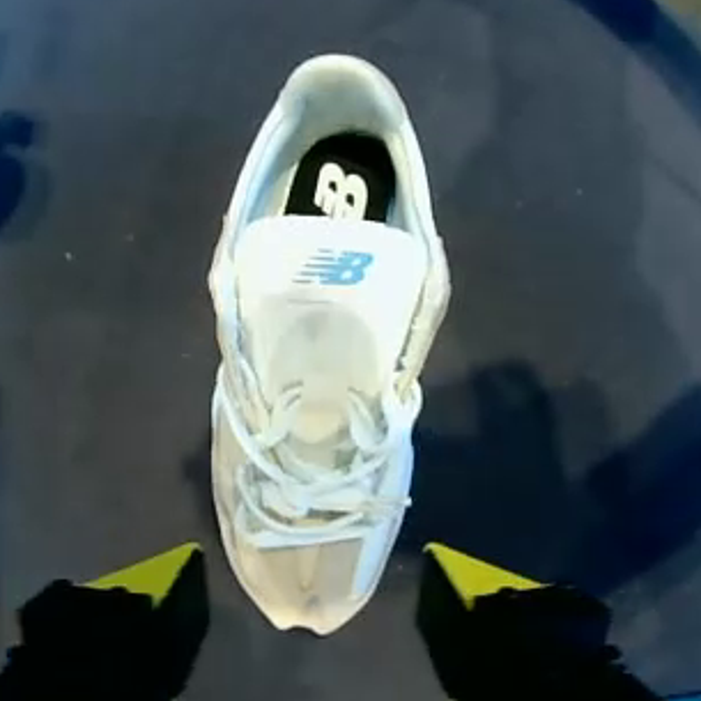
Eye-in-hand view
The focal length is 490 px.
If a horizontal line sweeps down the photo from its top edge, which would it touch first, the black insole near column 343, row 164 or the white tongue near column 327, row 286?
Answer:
the black insole
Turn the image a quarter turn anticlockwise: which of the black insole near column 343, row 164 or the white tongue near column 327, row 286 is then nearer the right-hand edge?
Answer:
the white tongue
